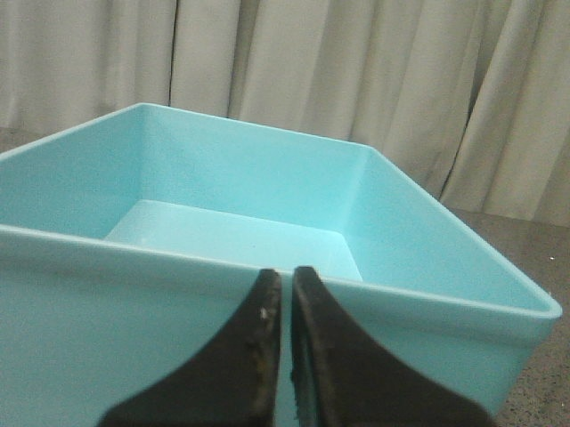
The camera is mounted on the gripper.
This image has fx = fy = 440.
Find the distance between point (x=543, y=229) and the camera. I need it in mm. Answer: It's roughly 696 mm from the lens.
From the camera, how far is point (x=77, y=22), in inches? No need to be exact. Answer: It's about 23 in away.
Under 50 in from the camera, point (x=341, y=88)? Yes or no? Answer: yes
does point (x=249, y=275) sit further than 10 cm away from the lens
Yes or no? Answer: yes
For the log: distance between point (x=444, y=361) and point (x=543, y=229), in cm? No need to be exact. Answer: Around 64 cm.
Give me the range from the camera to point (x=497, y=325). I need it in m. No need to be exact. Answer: It's 0.16 m away.
